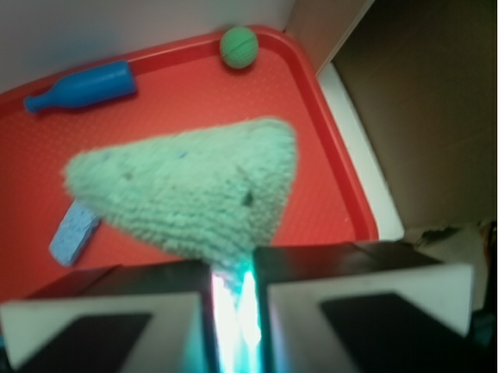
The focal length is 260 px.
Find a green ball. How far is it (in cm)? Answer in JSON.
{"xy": [238, 47], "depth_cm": 27.9}
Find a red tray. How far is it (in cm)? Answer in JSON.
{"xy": [343, 179], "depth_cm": 29.3}
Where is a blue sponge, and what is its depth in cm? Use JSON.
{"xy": [73, 234], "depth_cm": 23.7}
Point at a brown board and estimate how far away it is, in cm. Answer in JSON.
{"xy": [421, 109], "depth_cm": 23.8}
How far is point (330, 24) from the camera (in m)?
0.258
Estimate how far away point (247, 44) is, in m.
0.279
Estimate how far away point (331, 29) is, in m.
0.259
